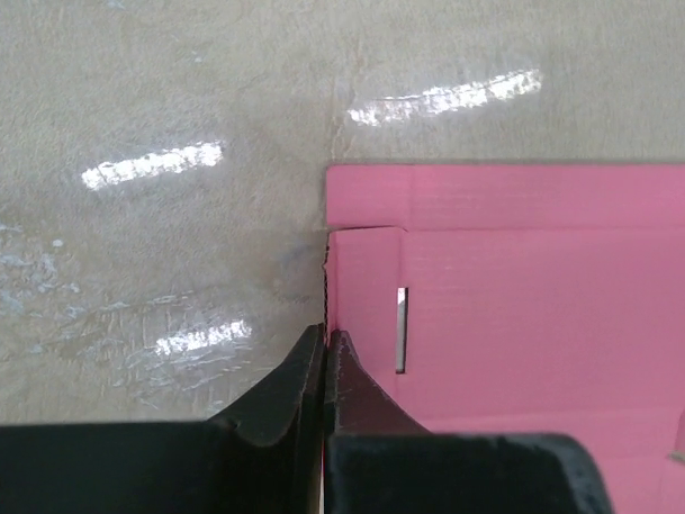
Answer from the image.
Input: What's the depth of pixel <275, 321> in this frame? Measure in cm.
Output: roughly 16.1 centimeters
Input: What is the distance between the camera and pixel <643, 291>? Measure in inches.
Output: roughly 6.4 inches
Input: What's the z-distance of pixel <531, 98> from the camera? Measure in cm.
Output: roughly 14.7 centimeters
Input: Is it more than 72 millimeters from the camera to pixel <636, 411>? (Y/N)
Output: Y
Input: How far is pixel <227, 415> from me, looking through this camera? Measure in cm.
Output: roughly 7.6 centimeters
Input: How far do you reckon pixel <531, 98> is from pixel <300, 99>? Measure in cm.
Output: roughly 7.8 centimeters
